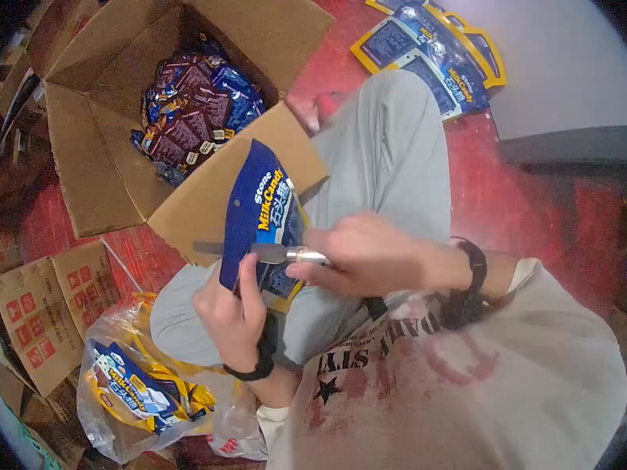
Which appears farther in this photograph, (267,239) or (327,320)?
(327,320)

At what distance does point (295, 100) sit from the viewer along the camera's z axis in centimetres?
53.9

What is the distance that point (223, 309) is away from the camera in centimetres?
21.5

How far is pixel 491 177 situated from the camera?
556 millimetres

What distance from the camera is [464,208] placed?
22.95 inches

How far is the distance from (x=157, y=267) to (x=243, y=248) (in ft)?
1.632

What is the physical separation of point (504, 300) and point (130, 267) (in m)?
0.868

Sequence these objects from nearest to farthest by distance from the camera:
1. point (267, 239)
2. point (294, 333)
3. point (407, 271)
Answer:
1. point (407, 271)
2. point (267, 239)
3. point (294, 333)

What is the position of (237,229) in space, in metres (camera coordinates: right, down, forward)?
(-0.080, -0.006, 0.244)

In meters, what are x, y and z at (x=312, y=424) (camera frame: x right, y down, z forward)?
(-0.002, 0.235, 0.231)

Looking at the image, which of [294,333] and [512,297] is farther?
[294,333]

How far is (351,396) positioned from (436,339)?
12.4 centimetres

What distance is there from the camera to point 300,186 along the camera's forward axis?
0.385m

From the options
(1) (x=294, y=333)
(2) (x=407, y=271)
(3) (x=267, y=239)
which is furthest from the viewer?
(1) (x=294, y=333)

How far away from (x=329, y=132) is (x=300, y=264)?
27.0 centimetres

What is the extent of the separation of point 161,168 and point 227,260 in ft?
1.230

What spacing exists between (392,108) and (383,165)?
90 mm

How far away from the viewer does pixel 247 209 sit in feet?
0.868

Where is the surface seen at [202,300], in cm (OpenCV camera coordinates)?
(-11.4, 6.7, 22.2)

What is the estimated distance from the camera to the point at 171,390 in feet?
1.239

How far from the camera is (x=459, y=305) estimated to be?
23.0cm

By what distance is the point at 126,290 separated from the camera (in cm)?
57.4
